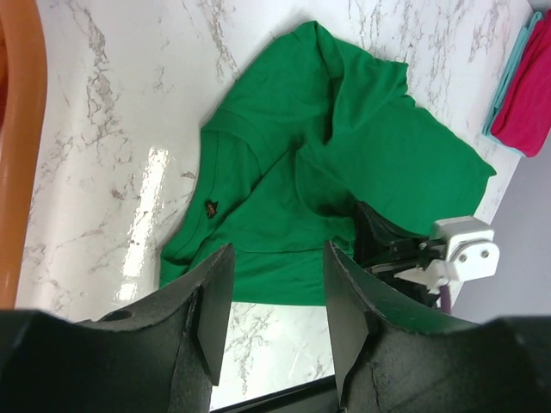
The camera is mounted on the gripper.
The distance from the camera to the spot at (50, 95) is 233 mm.
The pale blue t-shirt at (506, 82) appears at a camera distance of 579 mm.
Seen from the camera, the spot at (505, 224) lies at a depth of 823 mm.
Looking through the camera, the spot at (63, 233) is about 268 mm away.
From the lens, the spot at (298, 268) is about 438 mm away.
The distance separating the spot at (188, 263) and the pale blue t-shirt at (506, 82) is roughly 607 mm.
